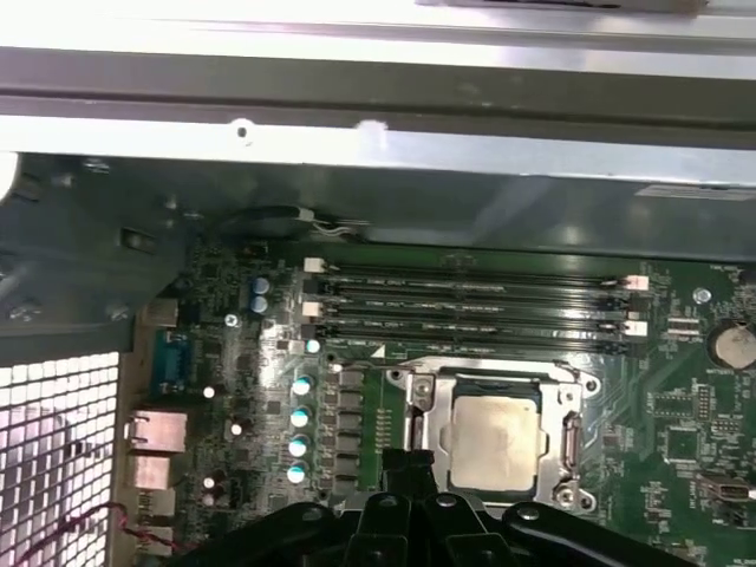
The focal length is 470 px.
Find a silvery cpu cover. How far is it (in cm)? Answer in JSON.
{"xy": [428, 414], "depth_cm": 21.9}
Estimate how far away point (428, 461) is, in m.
0.14
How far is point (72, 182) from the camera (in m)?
0.12
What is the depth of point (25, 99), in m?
0.08
